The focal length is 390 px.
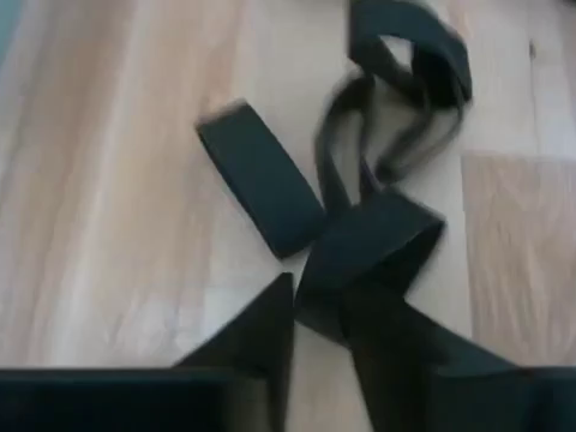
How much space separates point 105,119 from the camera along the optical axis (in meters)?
0.145

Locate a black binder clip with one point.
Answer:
(367, 244)

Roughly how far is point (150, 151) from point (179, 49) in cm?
4.6

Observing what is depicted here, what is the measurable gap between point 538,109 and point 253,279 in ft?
0.420

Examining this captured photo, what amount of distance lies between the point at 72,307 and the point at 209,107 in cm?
8.5

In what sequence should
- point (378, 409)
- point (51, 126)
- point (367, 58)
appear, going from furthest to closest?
point (51, 126)
point (367, 58)
point (378, 409)

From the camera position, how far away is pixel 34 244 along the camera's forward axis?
0.130 meters

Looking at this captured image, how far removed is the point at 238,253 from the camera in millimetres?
131

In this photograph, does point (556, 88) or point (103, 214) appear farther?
point (556, 88)

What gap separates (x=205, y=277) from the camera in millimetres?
128

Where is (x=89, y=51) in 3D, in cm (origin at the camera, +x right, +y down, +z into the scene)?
(-7.9, -6.6, 15.4)

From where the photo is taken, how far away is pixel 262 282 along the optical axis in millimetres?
128

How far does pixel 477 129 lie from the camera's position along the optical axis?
148 millimetres

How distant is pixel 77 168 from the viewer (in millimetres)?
139

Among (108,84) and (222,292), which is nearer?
(222,292)

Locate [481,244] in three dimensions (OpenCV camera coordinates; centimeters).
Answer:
(6.7, 1.0, 13.4)

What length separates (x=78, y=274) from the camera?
12.7cm

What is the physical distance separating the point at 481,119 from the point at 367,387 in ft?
0.380
